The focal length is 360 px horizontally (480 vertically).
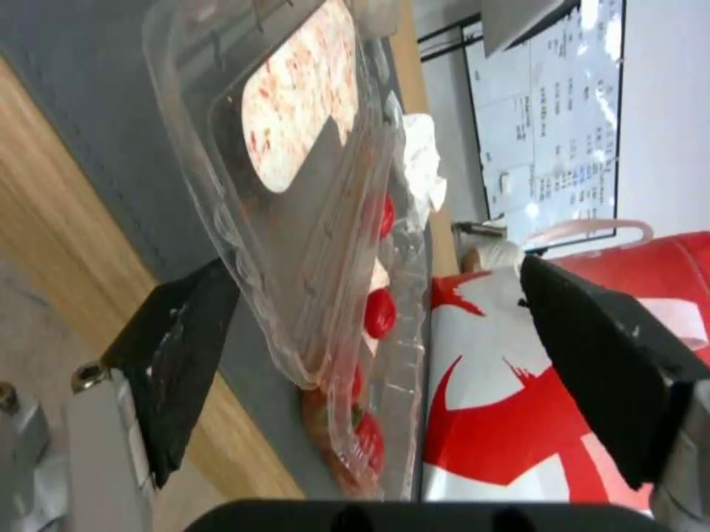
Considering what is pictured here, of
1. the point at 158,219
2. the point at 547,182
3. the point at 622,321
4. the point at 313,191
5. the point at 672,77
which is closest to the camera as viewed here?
the point at 622,321

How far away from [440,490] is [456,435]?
0.040m

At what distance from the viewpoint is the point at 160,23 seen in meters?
0.114

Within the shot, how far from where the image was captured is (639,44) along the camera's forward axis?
7.355 ft

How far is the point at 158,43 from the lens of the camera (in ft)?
0.367

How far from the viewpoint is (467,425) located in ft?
1.119

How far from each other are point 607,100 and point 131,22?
3121 mm

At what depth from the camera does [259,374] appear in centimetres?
14.4

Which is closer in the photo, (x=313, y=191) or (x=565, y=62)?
(x=313, y=191)

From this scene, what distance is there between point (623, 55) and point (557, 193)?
0.868 m

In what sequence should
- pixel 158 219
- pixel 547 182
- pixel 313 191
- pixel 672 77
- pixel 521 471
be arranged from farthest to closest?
pixel 547 182
pixel 672 77
pixel 521 471
pixel 313 191
pixel 158 219

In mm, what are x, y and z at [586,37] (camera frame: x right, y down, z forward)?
(1524, -1138, 2334)

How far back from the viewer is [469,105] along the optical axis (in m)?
3.077

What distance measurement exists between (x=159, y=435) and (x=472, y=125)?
3412 millimetres

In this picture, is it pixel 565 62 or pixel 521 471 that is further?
pixel 565 62

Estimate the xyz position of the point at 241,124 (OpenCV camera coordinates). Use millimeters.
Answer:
(-45, -43, 143)

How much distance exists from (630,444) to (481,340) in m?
0.317

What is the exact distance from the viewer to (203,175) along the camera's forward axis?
0.397 feet

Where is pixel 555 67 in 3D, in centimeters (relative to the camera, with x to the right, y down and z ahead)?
(140.0, -104.9, 247.9)

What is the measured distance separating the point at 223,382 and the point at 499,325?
0.329 meters

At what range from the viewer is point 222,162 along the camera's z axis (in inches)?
5.17

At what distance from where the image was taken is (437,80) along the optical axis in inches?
118.79

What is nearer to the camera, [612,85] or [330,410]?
[330,410]
